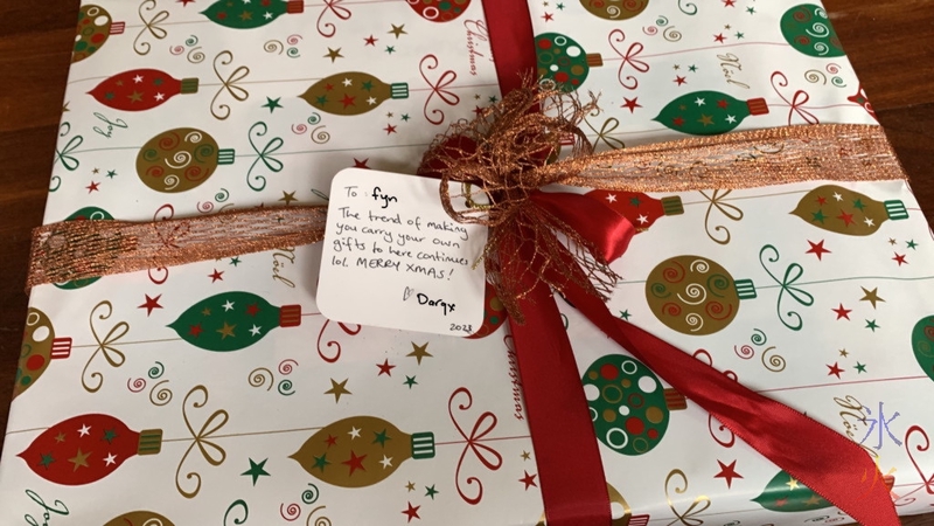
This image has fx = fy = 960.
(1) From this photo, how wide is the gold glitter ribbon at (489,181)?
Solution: 4.2 centimeters
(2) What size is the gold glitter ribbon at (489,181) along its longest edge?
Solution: 36.4 centimeters
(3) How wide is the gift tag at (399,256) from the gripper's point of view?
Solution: 7.2 centimeters
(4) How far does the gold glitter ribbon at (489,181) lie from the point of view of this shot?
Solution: 39.2 centimeters
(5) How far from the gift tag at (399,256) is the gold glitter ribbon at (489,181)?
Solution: 4.8 centimeters
